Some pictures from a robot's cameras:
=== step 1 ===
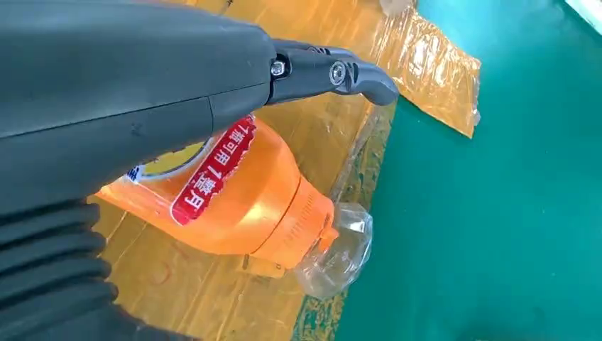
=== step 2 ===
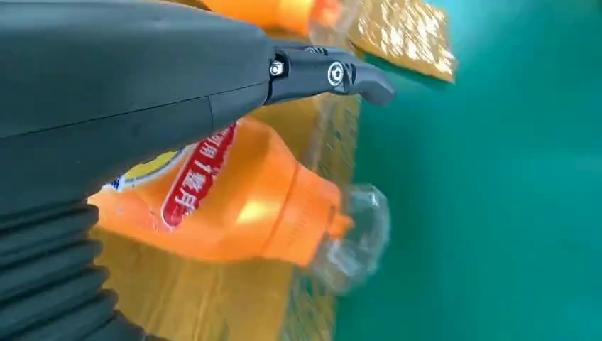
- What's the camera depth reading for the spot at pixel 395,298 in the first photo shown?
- ~0.235 m
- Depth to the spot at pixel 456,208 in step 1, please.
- ~0.284 m
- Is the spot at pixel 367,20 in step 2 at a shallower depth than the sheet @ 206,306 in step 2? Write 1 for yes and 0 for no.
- 0
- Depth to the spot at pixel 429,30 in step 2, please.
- ~0.318 m
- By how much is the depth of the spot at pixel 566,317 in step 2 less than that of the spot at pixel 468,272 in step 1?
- 0.063 m
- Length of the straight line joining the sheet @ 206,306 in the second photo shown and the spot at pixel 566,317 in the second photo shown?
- ~0.240 m
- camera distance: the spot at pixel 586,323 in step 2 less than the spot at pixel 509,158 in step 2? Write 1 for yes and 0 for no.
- 1
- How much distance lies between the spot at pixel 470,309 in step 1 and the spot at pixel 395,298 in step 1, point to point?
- ~0.077 m
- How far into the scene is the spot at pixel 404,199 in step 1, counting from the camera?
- ~0.264 m
